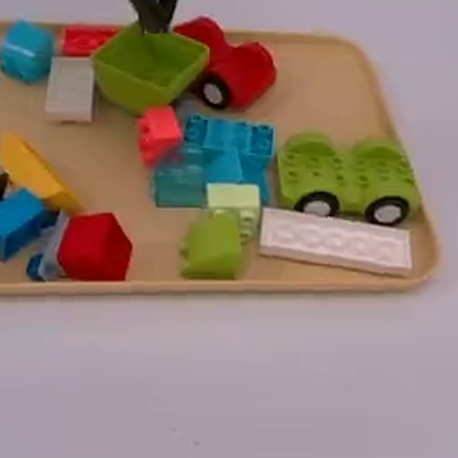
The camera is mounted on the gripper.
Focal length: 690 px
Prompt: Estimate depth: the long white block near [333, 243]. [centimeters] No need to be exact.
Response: 43 cm

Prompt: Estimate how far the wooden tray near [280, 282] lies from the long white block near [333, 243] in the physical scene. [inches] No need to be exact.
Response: 2 in

